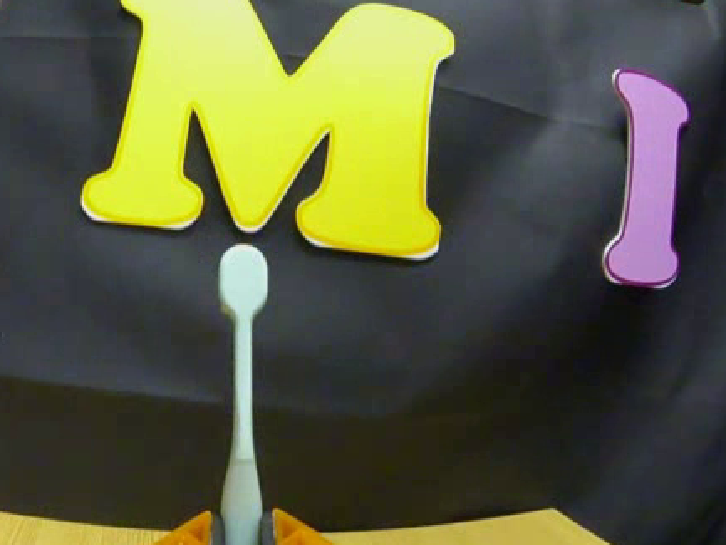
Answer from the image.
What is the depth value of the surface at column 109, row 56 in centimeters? 42.7 cm.
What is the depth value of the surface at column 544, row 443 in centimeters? 60.1 cm.
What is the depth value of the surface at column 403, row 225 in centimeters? 51.5 cm.
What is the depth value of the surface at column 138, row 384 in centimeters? 42.6 cm.
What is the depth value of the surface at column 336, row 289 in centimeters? 49.5 cm.
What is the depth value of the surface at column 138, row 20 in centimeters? 43.4 cm.
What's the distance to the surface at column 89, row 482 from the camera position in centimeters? Somewhere near 41.2 cm.
